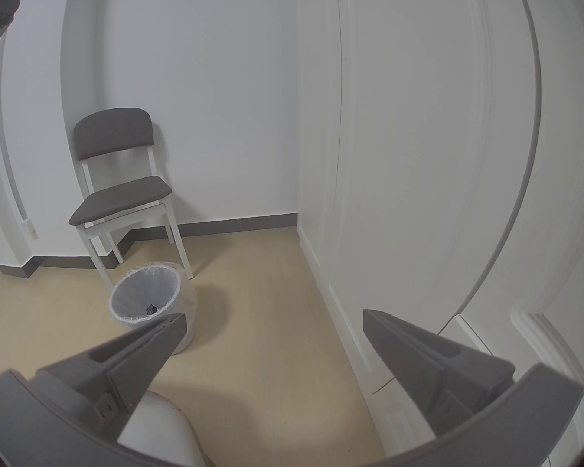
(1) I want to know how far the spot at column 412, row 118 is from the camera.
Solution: I'd estimate 22.9 cm.
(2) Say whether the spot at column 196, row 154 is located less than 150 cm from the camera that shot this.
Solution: yes
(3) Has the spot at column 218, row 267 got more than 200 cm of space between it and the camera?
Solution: no
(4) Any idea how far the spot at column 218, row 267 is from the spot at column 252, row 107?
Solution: approx 82.4 cm
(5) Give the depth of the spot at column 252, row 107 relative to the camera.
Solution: I'd estimate 84.2 cm.
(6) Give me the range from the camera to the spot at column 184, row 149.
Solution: The camera is 86.1 cm from the spot at column 184, row 149.
